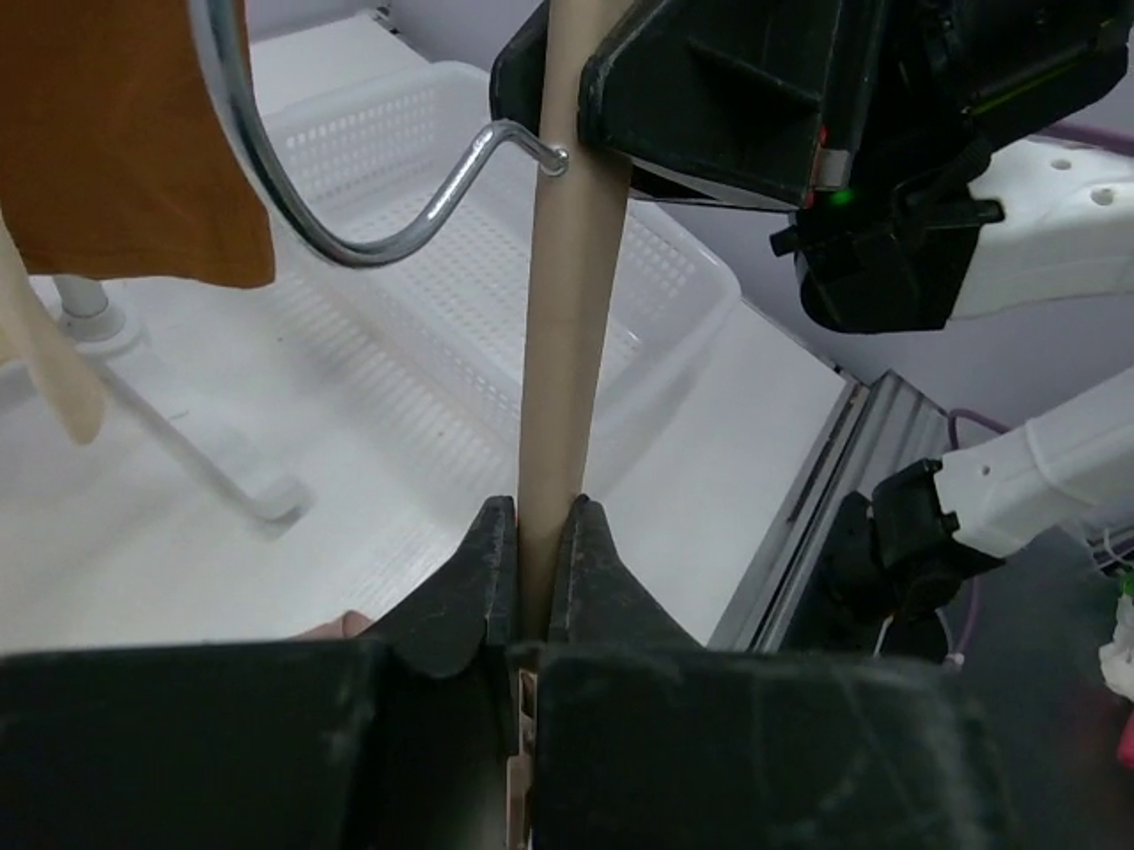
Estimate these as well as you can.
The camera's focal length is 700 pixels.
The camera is 45.0 centimeters above the table.
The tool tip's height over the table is 32.4 centimeters.
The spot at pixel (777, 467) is 0.0 centimeters above the table.
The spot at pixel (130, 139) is 22.9 centimeters above the table.
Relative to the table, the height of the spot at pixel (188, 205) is 20.4 centimeters.
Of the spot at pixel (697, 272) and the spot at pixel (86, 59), the spot at pixel (697, 272) is lower.
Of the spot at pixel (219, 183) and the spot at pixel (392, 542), the spot at pixel (219, 183) is higher.
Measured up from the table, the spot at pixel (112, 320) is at 3.6 centimeters.
